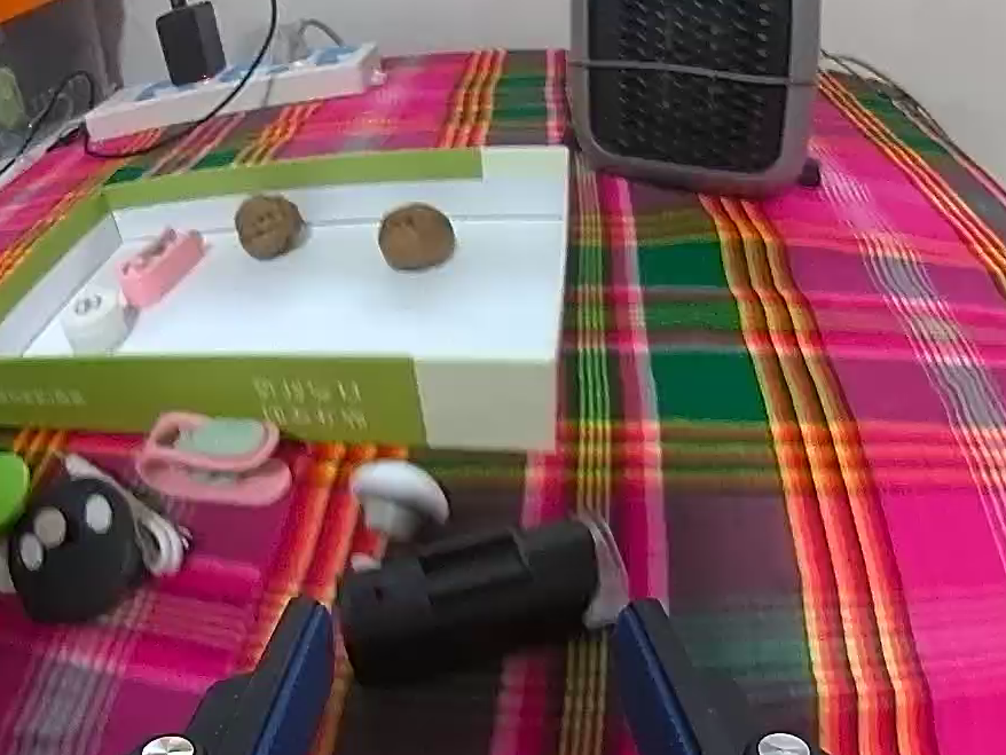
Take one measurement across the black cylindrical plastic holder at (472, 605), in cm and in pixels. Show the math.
Physical size ≈ 3.0 cm
Edge pixels: (462, 535), (498, 661)
Size in pixels = √((498 - 462)² + (661 - 535)²) = 131 px
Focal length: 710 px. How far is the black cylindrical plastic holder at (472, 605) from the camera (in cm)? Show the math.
Distance = focal length × physical size / size in pixels = 710 × 3.0 / 131 = 16.3 cm
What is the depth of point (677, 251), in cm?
27.9
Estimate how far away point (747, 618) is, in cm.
16.2
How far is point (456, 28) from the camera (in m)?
0.575
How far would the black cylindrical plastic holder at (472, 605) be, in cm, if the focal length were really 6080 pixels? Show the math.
Distance = focal length × physical size / size in pixels = 6080 × 3.0 / 131 = 139.2 cm
